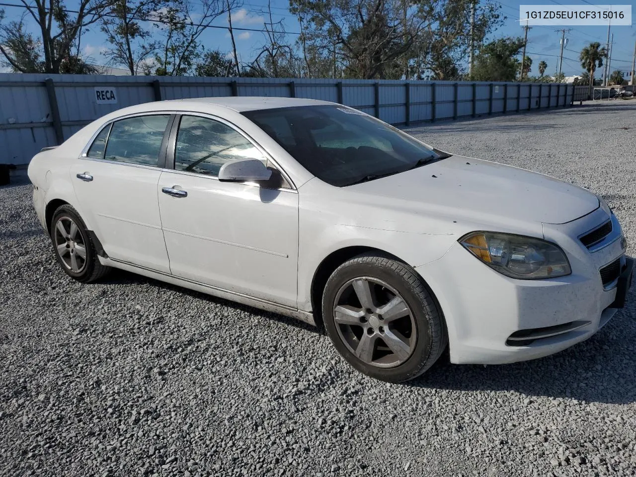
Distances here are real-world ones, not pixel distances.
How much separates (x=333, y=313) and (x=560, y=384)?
1305mm

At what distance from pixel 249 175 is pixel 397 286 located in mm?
1113

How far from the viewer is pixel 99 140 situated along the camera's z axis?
4.45 m

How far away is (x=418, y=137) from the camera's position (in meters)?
19.1

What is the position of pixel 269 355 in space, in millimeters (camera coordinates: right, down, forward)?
(-309, 745, 3354)

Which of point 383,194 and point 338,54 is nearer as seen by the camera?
point 383,194

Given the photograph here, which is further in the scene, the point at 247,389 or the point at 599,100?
the point at 599,100

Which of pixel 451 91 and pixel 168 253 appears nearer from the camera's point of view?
pixel 168 253

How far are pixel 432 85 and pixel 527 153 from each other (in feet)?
53.9

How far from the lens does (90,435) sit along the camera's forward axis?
8.61 ft

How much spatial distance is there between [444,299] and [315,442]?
3.11 feet

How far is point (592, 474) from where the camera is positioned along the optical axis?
222 centimetres

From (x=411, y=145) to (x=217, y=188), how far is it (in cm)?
159

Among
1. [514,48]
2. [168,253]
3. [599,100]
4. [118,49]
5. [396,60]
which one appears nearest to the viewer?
[168,253]

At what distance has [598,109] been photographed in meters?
39.3

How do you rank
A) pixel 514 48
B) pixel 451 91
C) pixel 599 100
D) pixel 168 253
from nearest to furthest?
pixel 168 253 → pixel 451 91 → pixel 514 48 → pixel 599 100

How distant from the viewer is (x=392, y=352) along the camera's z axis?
294cm

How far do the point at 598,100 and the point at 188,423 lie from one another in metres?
77.1

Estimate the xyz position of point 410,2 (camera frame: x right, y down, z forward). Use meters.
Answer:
(5.88, -15.07, 33.59)

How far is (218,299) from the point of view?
13.9 feet

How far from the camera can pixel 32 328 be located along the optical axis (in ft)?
12.8

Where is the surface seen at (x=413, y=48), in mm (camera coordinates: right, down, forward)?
(6748, -13443, 37344)

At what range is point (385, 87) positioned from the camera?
82.7 ft
